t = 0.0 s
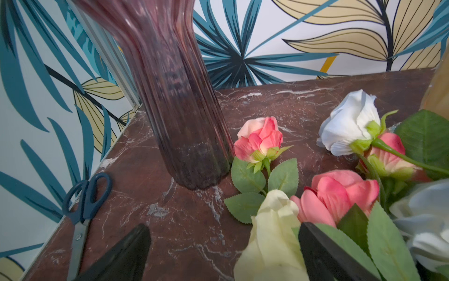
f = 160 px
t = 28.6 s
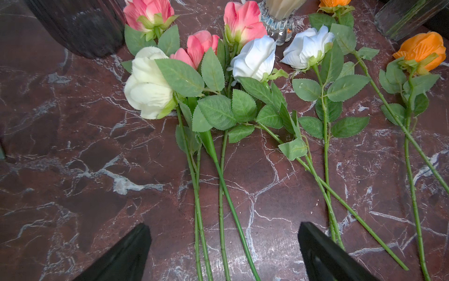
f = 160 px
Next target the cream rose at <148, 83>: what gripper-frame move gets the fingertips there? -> 3.6 inches to the left, 2.3 inches up, 5.3 inches forward.
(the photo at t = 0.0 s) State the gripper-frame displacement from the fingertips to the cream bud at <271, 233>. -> 1.4 inches to the right, 0.9 inches down, 0.5 inches forward.
